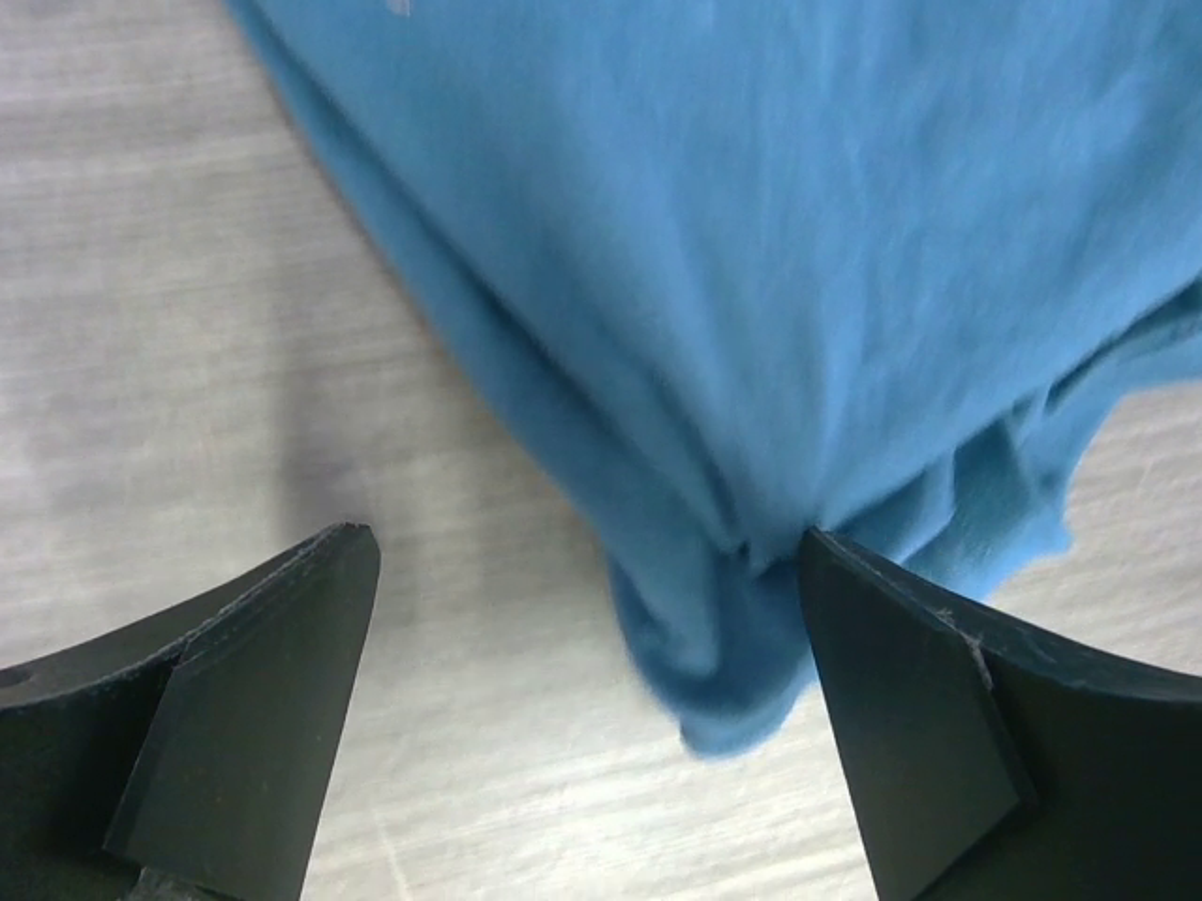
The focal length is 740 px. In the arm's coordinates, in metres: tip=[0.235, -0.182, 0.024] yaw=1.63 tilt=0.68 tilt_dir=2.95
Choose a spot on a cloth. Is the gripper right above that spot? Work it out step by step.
Cloth: at (782, 267)
Spot straight below the gripper: (574, 524)
Offset right in the picture ≈ 0.032 m
Offset up in the picture ≈ 0.055 m
Picture right, in the arm's axes = (cos(yaw), sin(yaw)) = (cos(1.63), sin(1.63)) = (-0.059, 0.998)
Picture up, in the arm's axes = (-sin(yaw), cos(yaw)) = (-0.998, -0.059)
Move = offset right × picture right + offset up × picture up = 0.032 × (-0.059, 0.998) + 0.055 × (-0.998, -0.059) = (-0.057, 0.029) m
Target = tip + move = (0.235, -0.182) + (-0.057, 0.029) = (0.178, -0.153) m
Distance to move = √((-0.057)² + 0.029²) = 0.064 m
Lined up (within 0.02 m)? 0.064 ≥ 0.02, so no
